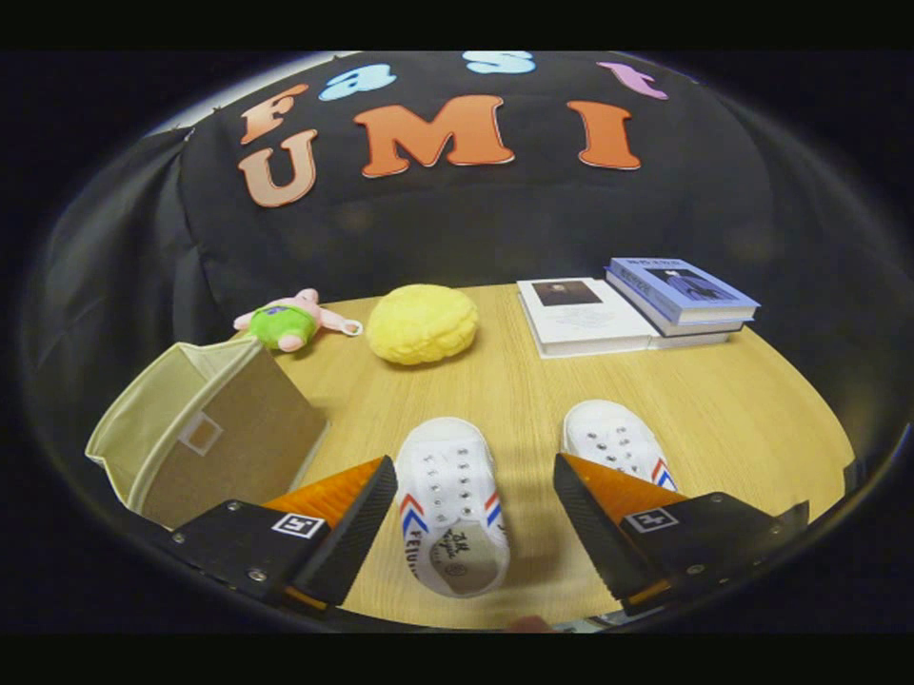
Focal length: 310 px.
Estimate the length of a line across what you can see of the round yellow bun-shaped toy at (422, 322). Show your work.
Real size ≈ 15.4 cm
Opposite edges: (364, 331), (477, 314)
Size in the image = √((477 - 364)² + (331 - 314)²) = 114 px
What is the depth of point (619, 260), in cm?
52.8
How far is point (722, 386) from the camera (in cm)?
29.8
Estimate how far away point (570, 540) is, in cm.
19.3
